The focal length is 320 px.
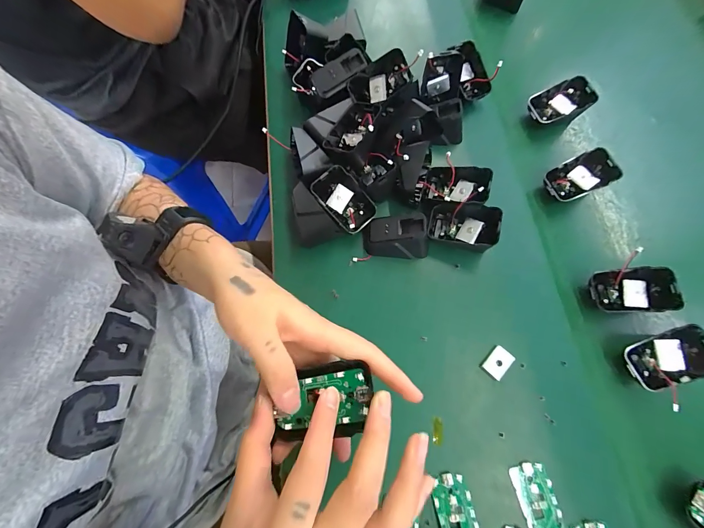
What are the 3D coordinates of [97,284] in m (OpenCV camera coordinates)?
(-0.169, 0.014, 0.209)

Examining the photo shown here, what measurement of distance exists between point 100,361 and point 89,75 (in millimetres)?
455

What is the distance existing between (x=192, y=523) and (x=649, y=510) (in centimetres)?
45.6

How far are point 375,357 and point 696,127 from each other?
1.892 feet

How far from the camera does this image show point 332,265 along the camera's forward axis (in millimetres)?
346

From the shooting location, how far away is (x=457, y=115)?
361 millimetres

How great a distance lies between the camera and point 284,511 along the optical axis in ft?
0.527

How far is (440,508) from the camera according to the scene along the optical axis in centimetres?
26.9

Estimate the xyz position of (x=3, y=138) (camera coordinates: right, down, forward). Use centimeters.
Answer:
(-20.7, -7.5, 18.8)

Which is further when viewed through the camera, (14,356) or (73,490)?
(73,490)

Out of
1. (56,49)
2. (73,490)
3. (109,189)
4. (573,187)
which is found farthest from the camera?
(56,49)

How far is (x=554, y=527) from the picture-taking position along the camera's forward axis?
26.4 cm

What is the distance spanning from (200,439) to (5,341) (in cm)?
21.3

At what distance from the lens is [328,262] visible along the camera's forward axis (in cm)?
34.7

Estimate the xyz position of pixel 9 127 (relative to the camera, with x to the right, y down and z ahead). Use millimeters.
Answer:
(-204, -81, 188)

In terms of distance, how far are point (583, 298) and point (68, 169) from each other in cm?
48.4

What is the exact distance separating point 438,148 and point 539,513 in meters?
0.382

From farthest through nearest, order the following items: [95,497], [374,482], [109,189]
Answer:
[109,189] > [95,497] > [374,482]

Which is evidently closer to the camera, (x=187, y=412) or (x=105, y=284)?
(x=105, y=284)

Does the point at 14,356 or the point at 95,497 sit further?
the point at 95,497

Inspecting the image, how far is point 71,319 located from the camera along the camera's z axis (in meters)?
0.194

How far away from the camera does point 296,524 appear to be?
0.517 ft

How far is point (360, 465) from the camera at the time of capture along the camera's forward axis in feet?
0.545
